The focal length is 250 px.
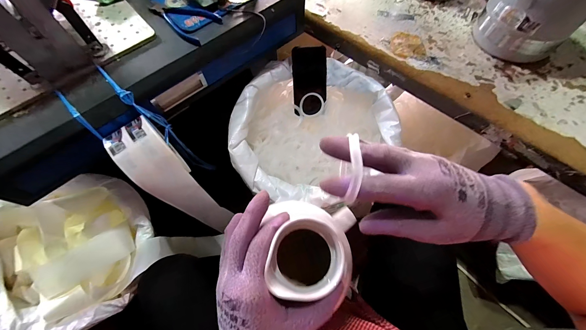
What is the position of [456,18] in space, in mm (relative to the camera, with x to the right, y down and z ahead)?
(383, -343, 581)

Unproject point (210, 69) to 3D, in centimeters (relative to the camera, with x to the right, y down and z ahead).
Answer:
(-16.1, -18.7, 48.7)

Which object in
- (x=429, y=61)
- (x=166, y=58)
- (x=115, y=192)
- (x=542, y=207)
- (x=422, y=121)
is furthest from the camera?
(x=422, y=121)

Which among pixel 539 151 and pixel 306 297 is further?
pixel 539 151

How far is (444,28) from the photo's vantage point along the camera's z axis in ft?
1.842

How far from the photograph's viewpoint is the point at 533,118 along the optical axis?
0.451m

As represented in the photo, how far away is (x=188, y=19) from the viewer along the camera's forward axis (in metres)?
0.466

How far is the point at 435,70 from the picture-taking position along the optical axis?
50.5 cm

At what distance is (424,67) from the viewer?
50.4 cm

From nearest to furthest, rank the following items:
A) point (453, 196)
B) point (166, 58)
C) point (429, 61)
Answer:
point (453, 196)
point (166, 58)
point (429, 61)

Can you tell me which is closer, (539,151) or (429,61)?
(539,151)

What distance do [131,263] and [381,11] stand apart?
2.720 feet

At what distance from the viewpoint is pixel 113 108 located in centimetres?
42.3

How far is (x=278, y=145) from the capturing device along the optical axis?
60.8 cm

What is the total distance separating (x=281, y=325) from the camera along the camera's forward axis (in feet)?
0.718

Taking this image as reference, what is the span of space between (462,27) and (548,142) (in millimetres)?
308

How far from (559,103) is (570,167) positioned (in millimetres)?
127

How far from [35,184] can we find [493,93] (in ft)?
2.710

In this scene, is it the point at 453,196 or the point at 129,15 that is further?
the point at 129,15

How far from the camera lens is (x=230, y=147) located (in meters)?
0.528

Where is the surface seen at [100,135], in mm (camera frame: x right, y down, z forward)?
(-317, -49, 409)

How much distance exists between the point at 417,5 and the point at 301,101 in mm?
356

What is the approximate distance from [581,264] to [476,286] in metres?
0.766
